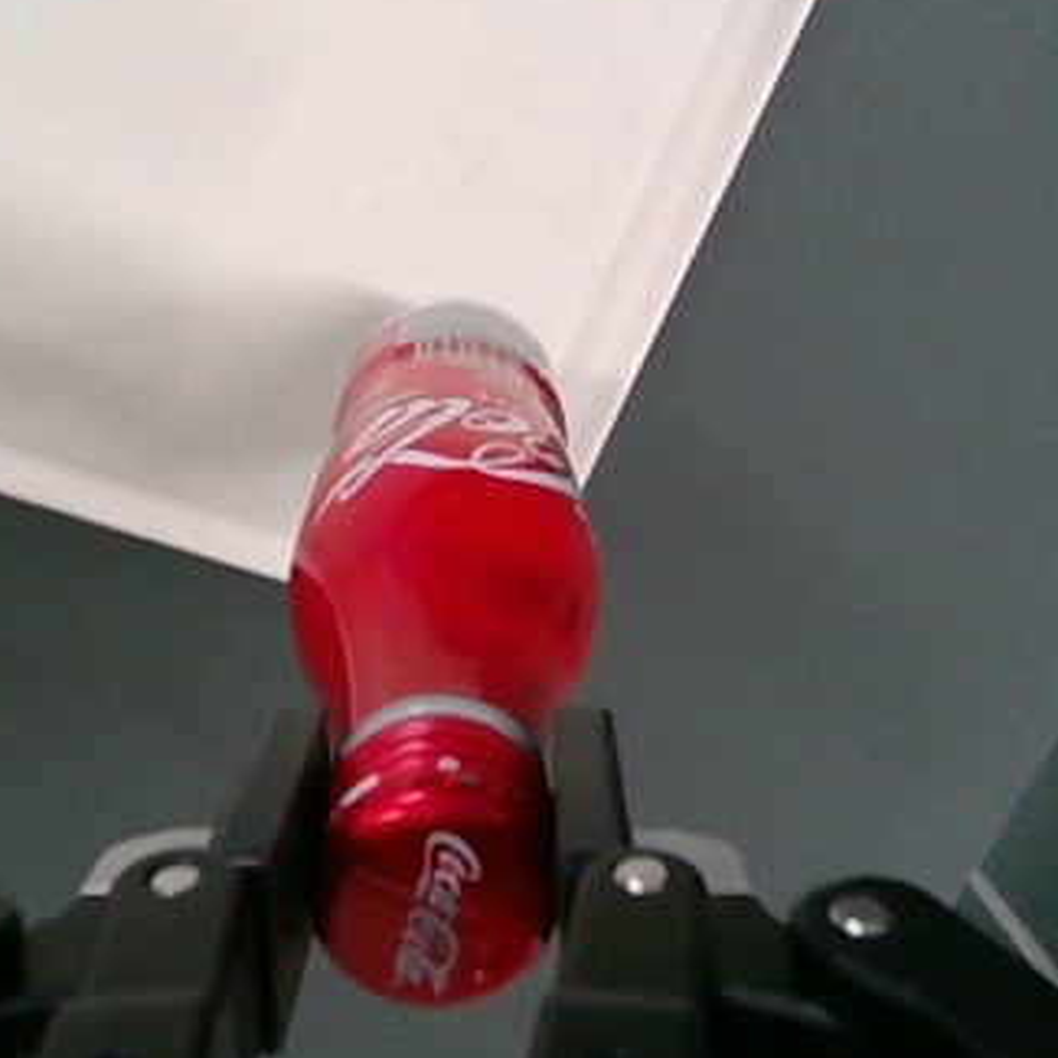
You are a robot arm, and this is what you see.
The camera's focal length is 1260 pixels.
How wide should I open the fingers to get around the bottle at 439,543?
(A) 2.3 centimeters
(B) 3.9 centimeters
(B) 3.9 centimeters
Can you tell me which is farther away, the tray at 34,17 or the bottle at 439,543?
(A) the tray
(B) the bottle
(A) the tray
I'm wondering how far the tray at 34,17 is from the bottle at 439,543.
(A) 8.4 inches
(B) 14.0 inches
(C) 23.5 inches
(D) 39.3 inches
(A) 8.4 inches
